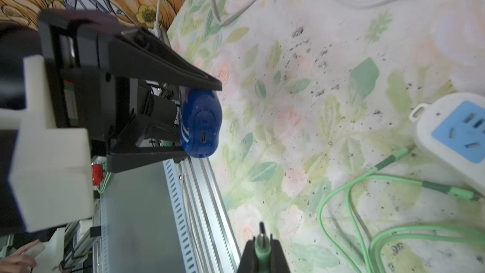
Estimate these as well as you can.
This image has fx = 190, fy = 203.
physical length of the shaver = 5.7 cm
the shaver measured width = 3.6 cm
